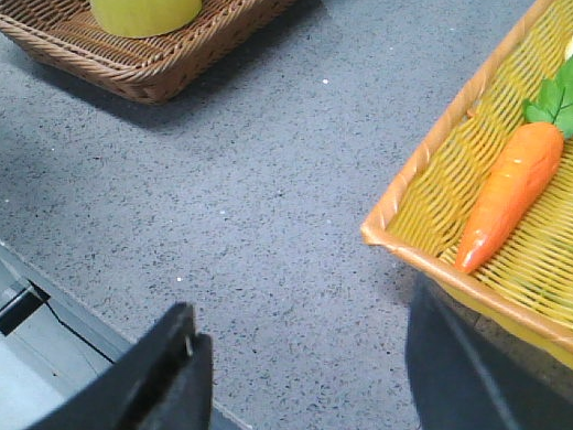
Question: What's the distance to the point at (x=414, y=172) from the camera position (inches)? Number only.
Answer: 13

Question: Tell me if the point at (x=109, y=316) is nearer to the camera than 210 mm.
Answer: nope

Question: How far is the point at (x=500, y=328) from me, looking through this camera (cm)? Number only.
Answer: 34

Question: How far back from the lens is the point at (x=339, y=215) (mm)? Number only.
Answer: 400

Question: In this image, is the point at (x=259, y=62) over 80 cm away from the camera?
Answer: nope

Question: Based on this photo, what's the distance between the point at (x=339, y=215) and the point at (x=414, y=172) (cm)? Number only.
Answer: 8

